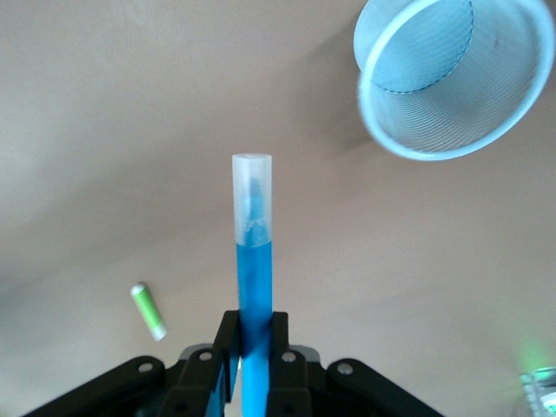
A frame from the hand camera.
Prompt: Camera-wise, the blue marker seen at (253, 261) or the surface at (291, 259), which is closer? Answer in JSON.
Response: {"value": "blue marker seen at (253, 261)"}

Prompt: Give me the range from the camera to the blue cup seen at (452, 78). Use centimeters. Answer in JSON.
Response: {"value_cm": 24.1}

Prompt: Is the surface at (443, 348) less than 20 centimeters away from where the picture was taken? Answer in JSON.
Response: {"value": false}

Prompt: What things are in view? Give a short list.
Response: Blue marker, blue mesh cup, small green cylinder, black gripper, partly visible silvery object

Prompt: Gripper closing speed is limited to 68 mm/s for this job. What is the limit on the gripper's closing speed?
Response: 68 mm/s

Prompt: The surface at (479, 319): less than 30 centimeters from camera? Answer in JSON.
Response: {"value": false}

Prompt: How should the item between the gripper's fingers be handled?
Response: Grip gently, keep the cap on

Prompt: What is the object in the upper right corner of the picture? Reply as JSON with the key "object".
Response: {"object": "blue mesh cup"}

